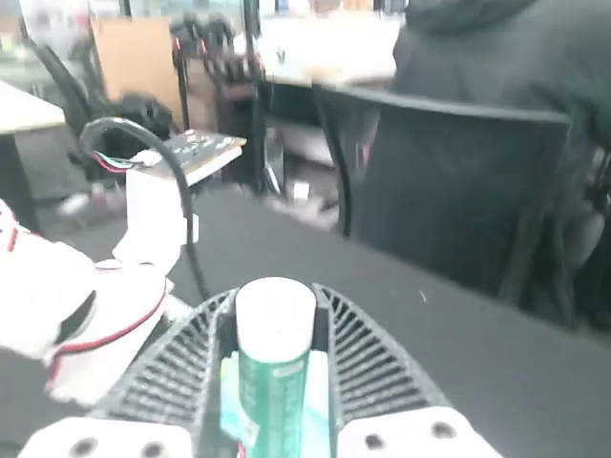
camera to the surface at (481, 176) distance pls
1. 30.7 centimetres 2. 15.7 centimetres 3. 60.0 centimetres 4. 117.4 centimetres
3. 60.0 centimetres
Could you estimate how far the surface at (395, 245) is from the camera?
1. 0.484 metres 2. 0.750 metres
2. 0.750 metres
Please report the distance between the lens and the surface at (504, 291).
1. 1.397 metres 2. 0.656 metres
2. 0.656 metres
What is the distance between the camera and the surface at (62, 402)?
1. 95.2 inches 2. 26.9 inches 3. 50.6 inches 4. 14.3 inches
4. 14.3 inches
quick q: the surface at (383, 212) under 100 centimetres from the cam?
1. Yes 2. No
1. Yes
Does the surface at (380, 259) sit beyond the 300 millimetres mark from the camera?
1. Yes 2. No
1. Yes
